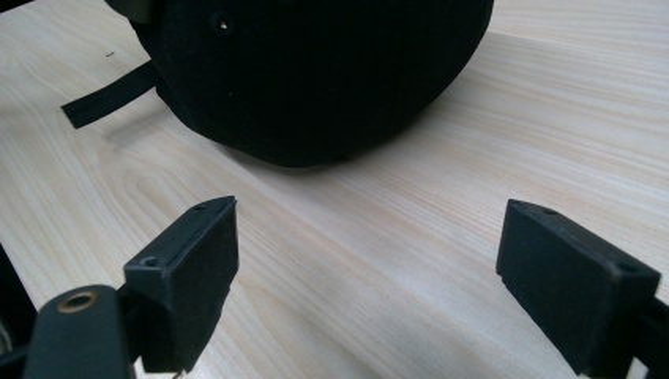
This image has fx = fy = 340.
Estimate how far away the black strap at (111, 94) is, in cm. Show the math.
Actual size: about 1.6 cm
Edges: (107, 86), (119, 108)
Size in pixels = sqrt((119 - 107)^2 + (108 - 86)^2) = 25 px
Depth = focal length * actual size / size in pixels = 340 * 1.6 / 25 = 21.8 cm
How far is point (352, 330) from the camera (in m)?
0.13
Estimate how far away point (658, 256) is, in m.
0.13
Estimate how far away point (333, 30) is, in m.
0.12
